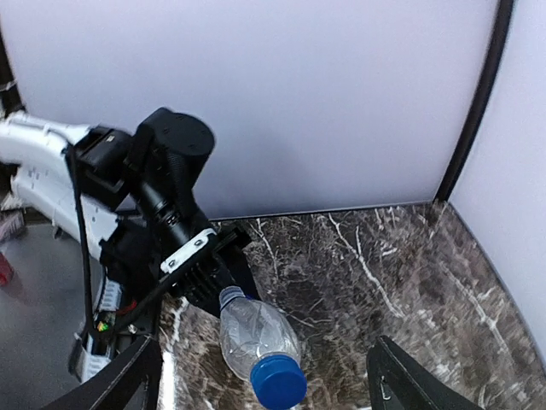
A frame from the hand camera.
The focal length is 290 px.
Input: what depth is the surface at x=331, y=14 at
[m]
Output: Approximately 0.413 meters.
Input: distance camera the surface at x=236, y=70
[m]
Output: Approximately 0.465 meters.
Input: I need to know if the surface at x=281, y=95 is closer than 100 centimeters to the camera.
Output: Yep.
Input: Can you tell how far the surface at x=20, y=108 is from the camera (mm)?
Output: Approximately 422 millimeters.
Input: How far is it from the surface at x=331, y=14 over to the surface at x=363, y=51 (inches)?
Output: Approximately 3.7 inches.
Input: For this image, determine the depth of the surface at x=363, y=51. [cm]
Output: Approximately 46.3 centimeters.
